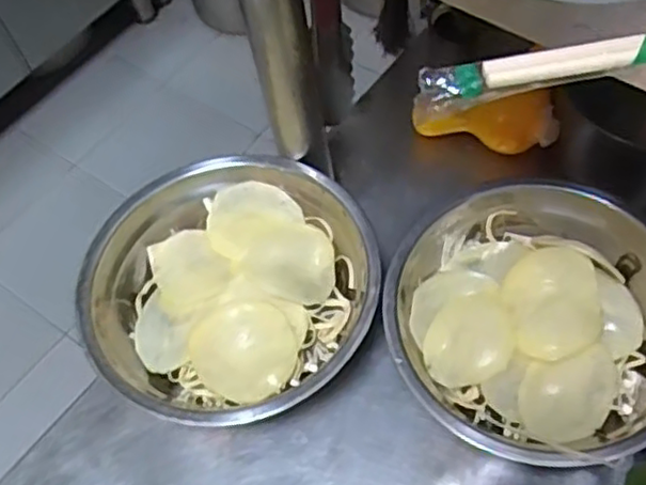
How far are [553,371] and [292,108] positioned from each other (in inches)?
9.37

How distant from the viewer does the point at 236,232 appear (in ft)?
1.70

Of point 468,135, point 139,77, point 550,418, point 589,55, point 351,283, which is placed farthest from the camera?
point 139,77

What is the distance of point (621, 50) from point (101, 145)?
57.68 inches

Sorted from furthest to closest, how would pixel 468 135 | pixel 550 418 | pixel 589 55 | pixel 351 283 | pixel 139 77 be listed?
1. pixel 139 77
2. pixel 468 135
3. pixel 351 283
4. pixel 550 418
5. pixel 589 55

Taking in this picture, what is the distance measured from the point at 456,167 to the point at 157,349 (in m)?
0.28

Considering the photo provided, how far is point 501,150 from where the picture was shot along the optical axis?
551 millimetres

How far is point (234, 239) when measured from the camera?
515mm

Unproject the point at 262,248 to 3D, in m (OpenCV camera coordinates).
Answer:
(-0.041, 0.004, 0.493)

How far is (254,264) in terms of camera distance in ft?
1.59

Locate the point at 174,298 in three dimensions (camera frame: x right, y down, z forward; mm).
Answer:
(-101, 38, 502)

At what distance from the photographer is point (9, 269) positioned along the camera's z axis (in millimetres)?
1555

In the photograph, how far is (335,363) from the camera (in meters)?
0.44

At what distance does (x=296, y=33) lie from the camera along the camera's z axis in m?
0.43

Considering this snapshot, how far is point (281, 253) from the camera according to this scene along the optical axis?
494mm

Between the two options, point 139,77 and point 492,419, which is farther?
point 139,77

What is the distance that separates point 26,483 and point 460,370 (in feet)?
0.94

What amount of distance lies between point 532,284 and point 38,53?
1.38 metres

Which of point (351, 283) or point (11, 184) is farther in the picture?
point (11, 184)

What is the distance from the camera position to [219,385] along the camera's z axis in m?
0.47

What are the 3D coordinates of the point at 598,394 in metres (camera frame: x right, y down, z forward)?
(0.169, 0.093, 0.435)

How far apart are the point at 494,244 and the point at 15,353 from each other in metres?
1.32
